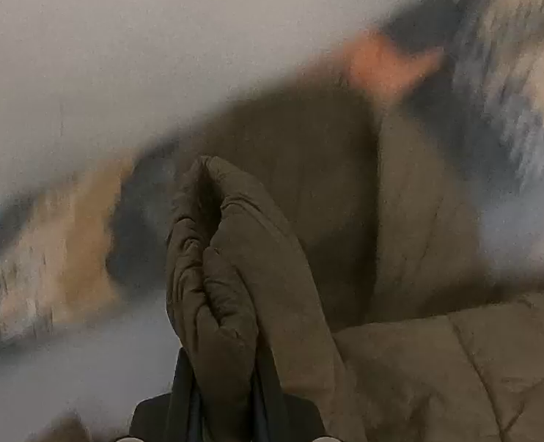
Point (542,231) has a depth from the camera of 15.3 inches.
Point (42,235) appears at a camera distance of 29.4 inches.
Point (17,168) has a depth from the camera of 44.7 inches.
